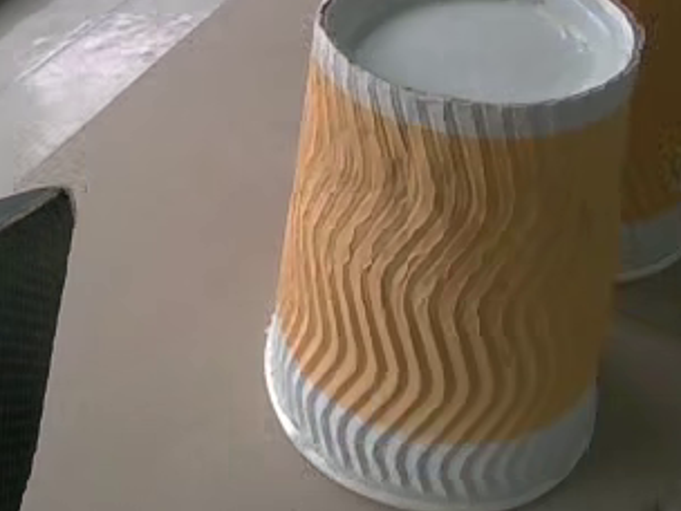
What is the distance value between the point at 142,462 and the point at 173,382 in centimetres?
2.0

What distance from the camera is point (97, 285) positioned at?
0.20 metres

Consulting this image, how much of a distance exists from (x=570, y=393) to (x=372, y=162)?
0.195ft

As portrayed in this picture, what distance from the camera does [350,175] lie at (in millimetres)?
138

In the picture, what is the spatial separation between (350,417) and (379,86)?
2.57 inches

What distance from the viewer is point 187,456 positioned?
0.570ft

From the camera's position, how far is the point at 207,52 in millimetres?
285

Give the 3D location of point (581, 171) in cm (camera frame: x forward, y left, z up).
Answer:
(13.1, -3.5, 1.2)

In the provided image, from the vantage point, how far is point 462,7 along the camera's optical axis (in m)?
0.15

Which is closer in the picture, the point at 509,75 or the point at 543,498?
the point at 509,75

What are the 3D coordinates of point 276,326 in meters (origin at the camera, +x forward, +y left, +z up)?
(0.178, 0.013, -0.014)

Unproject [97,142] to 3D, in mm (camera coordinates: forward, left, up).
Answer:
(246, 69, 32)

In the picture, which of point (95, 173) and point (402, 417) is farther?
point (95, 173)

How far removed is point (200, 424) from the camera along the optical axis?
7.05 inches

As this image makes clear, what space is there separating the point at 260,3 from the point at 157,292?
147mm

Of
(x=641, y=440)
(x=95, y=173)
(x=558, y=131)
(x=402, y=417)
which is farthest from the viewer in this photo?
(x=95, y=173)

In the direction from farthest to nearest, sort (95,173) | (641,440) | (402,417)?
(95,173) > (641,440) > (402,417)

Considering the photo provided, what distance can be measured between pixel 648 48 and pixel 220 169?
11.4 centimetres

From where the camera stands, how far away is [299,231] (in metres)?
0.16

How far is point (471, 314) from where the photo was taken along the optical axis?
0.14 metres

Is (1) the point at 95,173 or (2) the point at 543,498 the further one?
(1) the point at 95,173

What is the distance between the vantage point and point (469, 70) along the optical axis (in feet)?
0.43

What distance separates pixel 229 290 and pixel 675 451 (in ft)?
0.33
